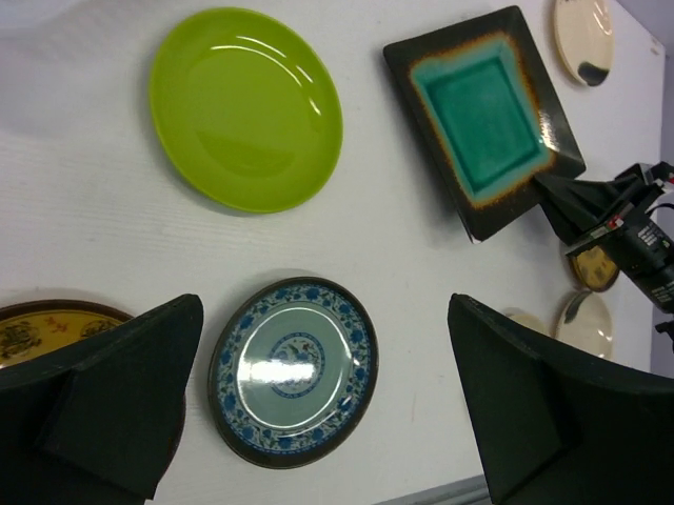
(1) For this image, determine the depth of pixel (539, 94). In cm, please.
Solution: 46.1 cm
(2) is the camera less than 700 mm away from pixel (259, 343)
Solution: yes
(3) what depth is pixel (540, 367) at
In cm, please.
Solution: 8.2 cm
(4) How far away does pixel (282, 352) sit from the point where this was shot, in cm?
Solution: 32.6 cm
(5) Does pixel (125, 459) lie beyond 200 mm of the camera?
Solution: no
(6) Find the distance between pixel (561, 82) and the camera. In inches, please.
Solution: 21.5 in
